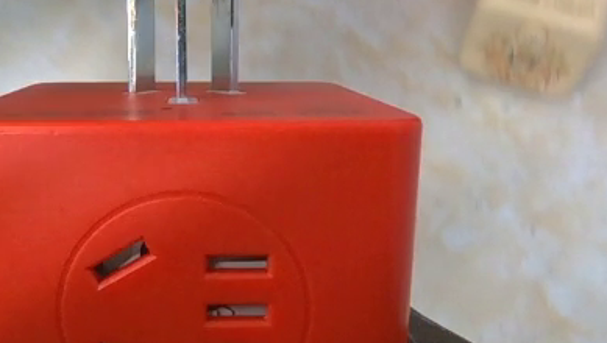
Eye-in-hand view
which one is more distant the surface at 348,49 or the surface at 300,276
Reply in plain English.
It's the surface at 348,49.

With the surface at 92,105 as zero, what's the depth of the surface at 5,27? Reply in plain English.
The surface at 5,27 is 0.325 m farther back.

Please report the distance between the lens and the surface at 46,203. Reply in plain English.
Estimated at 0.077 m.

